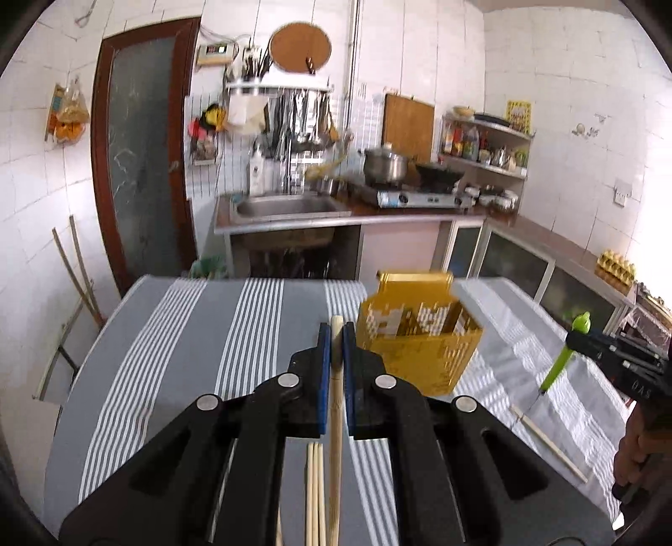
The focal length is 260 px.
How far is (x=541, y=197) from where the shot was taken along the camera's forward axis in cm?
145.0

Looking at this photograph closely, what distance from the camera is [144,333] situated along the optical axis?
36.3cm

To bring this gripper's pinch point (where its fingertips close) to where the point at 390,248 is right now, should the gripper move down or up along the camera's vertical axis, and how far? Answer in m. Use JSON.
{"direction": "up", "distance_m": 0.136}

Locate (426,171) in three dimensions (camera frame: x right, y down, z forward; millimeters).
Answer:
(541, -577, 1404)

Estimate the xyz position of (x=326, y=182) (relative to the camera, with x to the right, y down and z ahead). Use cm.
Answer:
(-4.9, -49.4, 143.7)

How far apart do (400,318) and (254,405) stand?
305mm

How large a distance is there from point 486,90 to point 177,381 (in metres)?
2.705

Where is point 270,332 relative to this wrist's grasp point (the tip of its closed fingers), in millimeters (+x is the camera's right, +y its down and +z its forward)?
(-112, 76, 296)

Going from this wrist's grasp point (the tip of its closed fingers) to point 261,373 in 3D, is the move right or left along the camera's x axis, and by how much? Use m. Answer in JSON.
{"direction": "left", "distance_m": 0.108}

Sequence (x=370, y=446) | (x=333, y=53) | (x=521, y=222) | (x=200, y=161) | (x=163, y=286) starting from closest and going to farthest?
(x=370, y=446)
(x=163, y=286)
(x=200, y=161)
(x=333, y=53)
(x=521, y=222)

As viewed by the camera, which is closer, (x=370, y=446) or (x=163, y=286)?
(x=370, y=446)

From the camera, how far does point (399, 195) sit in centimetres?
120.5

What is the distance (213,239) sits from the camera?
1.440 metres

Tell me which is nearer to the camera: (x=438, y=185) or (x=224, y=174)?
(x=224, y=174)

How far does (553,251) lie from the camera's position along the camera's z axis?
1.010 m

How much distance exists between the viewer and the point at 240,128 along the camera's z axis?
1091mm

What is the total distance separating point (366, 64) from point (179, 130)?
119.2 centimetres

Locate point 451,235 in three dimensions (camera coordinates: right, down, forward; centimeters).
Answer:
(65.5, -18.3, 136.2)

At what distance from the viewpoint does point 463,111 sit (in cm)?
147.1

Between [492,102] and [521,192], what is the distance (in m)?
0.856

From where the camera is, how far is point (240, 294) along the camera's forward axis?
0.509 metres

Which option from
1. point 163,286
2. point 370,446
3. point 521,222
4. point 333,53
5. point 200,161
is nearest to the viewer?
point 370,446

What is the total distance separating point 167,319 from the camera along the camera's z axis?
1.344 feet

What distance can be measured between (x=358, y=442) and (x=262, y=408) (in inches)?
10.78

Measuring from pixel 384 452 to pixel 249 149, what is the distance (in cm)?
146.6

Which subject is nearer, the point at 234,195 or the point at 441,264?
the point at 234,195

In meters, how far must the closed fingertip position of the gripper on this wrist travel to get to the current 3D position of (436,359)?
0.216
